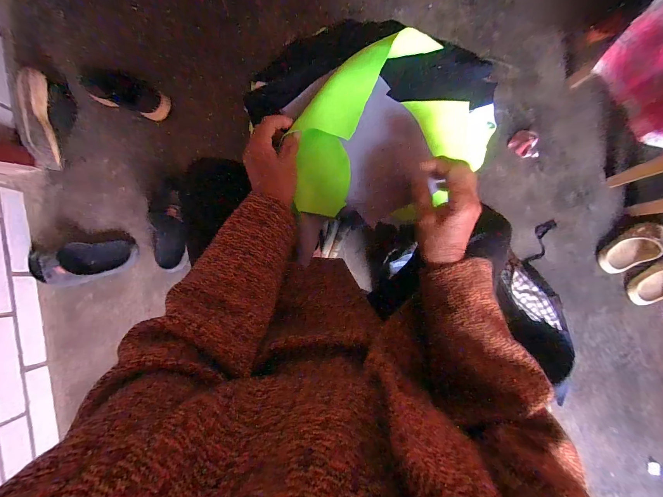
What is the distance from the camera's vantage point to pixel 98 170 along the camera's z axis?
84.0 cm

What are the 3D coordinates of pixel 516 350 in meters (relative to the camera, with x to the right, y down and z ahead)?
(0.203, 0.111, 0.310)

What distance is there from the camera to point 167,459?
15.6cm

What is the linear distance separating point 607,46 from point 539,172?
0.349 m

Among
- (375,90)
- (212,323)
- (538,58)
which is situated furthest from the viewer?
(538,58)

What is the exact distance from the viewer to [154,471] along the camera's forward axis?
0.484 ft

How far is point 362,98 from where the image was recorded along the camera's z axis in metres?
0.364

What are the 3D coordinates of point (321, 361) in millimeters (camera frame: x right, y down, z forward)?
(-10, 122, 308)

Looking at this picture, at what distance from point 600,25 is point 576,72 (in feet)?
0.367

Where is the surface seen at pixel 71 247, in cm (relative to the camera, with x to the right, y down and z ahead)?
(-69.8, -0.3, 76.7)

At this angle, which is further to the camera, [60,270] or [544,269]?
[544,269]

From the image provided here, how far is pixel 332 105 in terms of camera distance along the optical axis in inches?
14.39

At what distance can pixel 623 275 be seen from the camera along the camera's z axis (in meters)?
0.831

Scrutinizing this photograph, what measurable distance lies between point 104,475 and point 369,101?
423mm

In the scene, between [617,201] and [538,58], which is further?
[538,58]

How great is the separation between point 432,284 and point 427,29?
1083mm

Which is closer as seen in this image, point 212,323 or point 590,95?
point 212,323

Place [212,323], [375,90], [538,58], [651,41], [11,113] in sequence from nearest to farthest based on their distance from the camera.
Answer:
1. [212,323]
2. [375,90]
3. [651,41]
4. [11,113]
5. [538,58]

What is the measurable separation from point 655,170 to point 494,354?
0.830m

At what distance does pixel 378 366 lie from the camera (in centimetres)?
31.1

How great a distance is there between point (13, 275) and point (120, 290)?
0.244 meters

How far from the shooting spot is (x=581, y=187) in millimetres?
854

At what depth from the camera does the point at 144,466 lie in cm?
14.5
